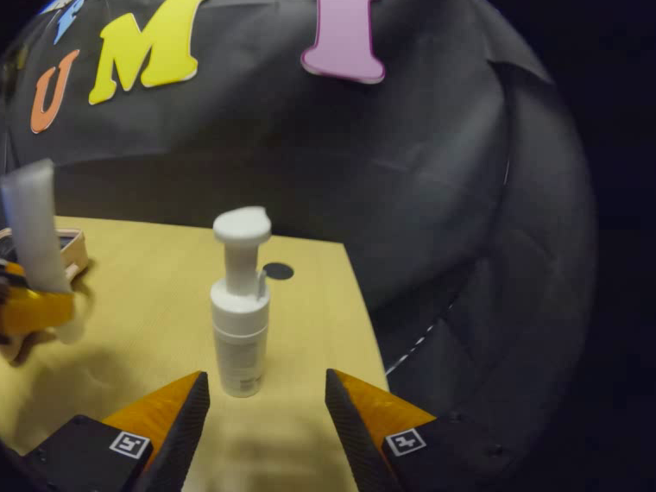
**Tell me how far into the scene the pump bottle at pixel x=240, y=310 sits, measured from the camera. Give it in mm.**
190 millimetres

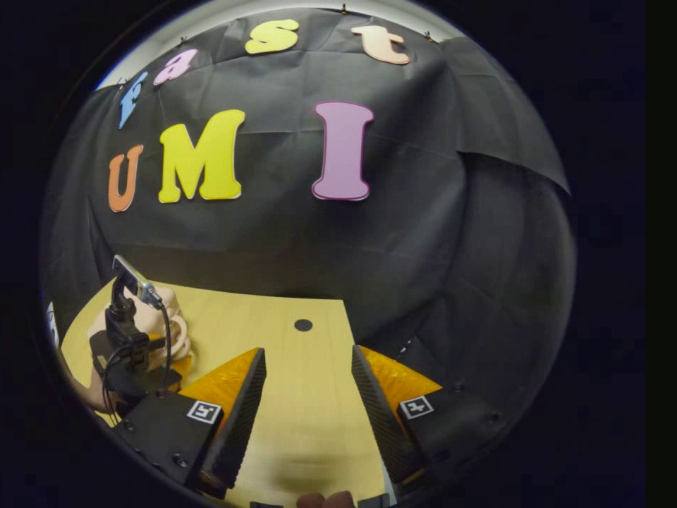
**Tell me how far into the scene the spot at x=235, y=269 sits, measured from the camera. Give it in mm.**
737 millimetres

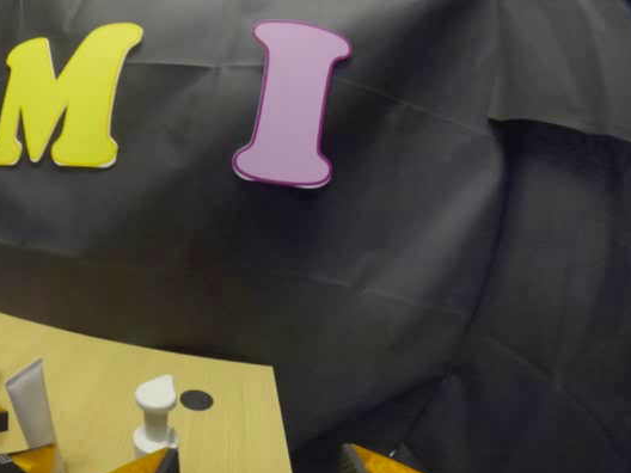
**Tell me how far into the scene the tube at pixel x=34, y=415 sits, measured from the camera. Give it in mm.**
288 millimetres

